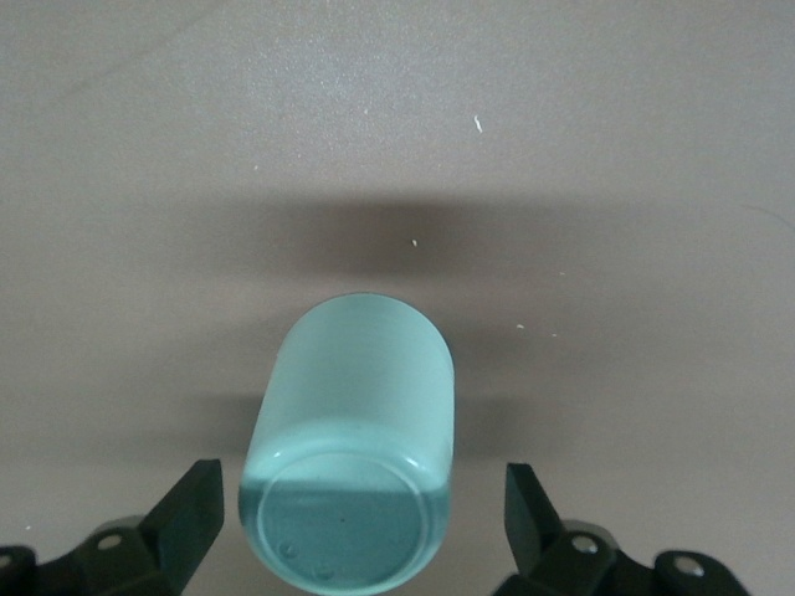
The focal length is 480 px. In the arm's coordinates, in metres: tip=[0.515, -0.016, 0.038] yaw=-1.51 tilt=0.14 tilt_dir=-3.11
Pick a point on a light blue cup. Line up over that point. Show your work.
Light blue cup: pixel (345, 481)
Spot straight below the gripper: (368, 474)
Error right in the image ≈ -0.003 m
Error up in the image ≈ 0.024 m
Image right, in the arm's axes = (cos(yaw), sin(yaw)) = (cos(-1.51), sin(-1.51)) = (0.061, -0.998)
Image up, in the arm's axes = (-sin(yaw), cos(yaw)) = (0.998, 0.061)
Move = error right * image right + error up * image up = -0.003 * (0.061, -0.998) + 0.024 * (0.998, 0.061) = (0.024, 0.004) m
Goal = tip + move = (0.515, -0.016) + (0.024, 0.004) = (0.539, -0.012) m
Distance to move = sqrt(0.024^2 + 0.004^2) = 0.024 m
Lined up before the move (within 0.02 m)? 0.024 >= 0.02, so no
